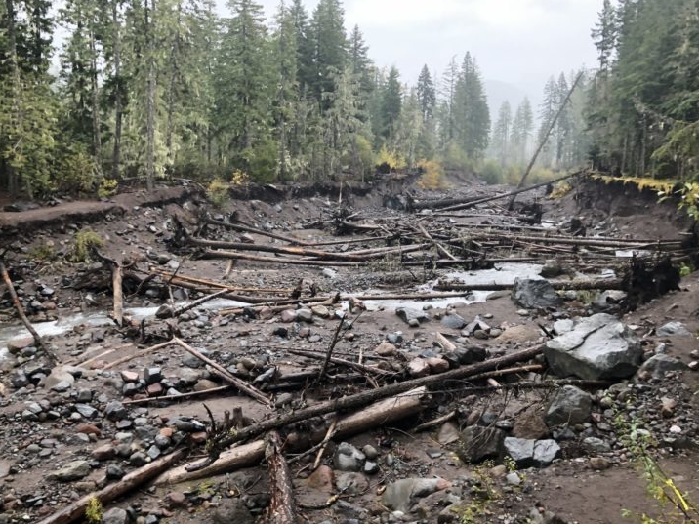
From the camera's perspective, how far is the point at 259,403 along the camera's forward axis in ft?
23.8

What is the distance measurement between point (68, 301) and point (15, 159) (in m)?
7.86

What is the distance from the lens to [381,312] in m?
12.4

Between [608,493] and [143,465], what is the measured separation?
5.31 m

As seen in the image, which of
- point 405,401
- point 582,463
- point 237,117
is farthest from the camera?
point 237,117

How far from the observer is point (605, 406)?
637 cm

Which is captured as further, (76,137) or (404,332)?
(76,137)

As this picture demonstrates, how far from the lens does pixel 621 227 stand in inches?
988

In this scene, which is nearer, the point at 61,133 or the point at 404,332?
the point at 404,332

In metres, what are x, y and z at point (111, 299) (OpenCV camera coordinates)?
(-6.57, 1.03, 12.67)

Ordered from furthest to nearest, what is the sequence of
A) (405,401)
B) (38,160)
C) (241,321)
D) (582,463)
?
(38,160) > (241,321) > (405,401) > (582,463)

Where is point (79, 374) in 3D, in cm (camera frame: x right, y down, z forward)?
(-460, 191, 779)

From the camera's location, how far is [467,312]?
1256 cm

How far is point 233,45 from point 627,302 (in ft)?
100

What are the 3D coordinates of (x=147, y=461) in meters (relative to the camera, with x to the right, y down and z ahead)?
(-2.55, 2.52, 5.77)

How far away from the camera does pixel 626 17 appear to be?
4204 cm

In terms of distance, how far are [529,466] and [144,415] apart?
541cm

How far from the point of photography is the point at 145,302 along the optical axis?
1269 cm

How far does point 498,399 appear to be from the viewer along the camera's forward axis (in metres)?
7.09

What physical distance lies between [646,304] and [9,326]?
14756 millimetres

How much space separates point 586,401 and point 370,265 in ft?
39.7

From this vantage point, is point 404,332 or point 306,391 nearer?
point 306,391

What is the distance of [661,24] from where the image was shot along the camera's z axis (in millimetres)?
30225
